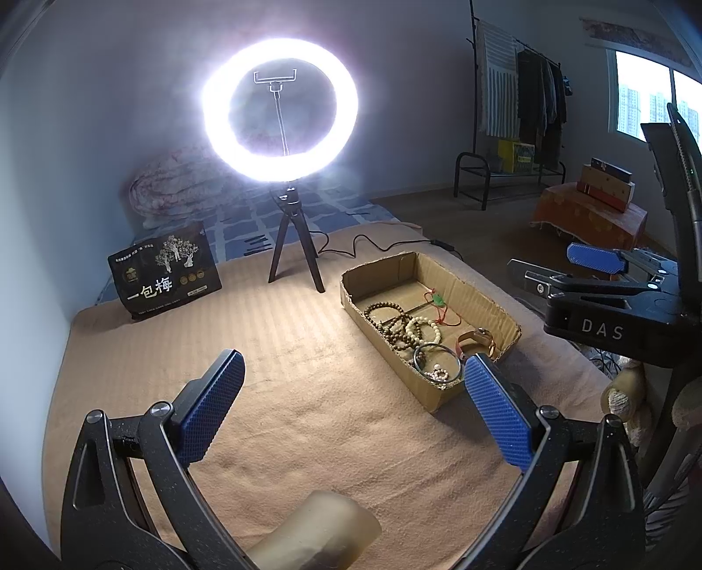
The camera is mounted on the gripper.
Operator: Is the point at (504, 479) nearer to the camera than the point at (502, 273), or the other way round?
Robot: The point at (504, 479)
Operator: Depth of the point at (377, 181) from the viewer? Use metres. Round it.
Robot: Approx. 1.93 m
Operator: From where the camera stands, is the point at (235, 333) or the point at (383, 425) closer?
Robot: The point at (383, 425)
